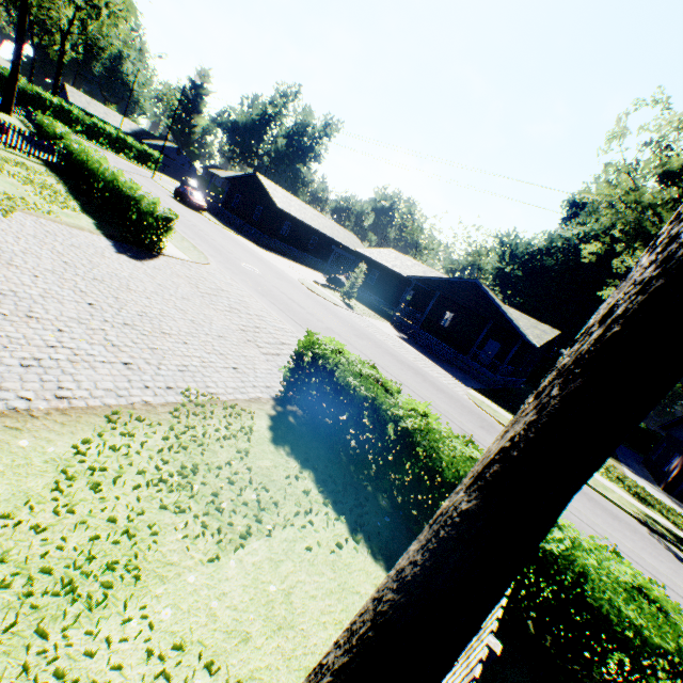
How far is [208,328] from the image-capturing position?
10.0 meters

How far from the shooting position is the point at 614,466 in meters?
22.2

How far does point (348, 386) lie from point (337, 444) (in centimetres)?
120

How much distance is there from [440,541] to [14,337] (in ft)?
23.3

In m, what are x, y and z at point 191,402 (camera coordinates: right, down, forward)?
(-2.84, 1.16, 6.46)

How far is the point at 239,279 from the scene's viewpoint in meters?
17.6

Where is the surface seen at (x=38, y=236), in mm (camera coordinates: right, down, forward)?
(-8783, -3052, 9914)

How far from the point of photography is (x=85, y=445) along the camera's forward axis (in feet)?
14.9

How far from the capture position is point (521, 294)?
47.8 meters

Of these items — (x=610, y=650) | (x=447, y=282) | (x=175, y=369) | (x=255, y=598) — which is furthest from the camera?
(x=447, y=282)

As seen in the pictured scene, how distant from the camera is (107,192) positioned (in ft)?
52.3

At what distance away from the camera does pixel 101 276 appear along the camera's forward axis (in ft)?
31.3

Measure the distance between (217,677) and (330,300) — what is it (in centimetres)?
2344

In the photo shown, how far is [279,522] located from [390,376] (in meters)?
10.7

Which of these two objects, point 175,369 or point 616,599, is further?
point 175,369

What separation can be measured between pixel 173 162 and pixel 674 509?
83.0 m

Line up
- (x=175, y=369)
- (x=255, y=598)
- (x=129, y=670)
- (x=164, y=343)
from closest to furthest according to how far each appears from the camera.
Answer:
(x=129, y=670) → (x=255, y=598) → (x=175, y=369) → (x=164, y=343)

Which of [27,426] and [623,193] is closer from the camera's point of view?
[27,426]

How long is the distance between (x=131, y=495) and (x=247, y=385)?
156 inches

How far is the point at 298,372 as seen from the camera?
7.96 meters

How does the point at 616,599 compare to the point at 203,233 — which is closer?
the point at 616,599

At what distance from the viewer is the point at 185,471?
4.95 metres

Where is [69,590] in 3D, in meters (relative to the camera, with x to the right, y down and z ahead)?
(-2.44, 2.24, 3.07)
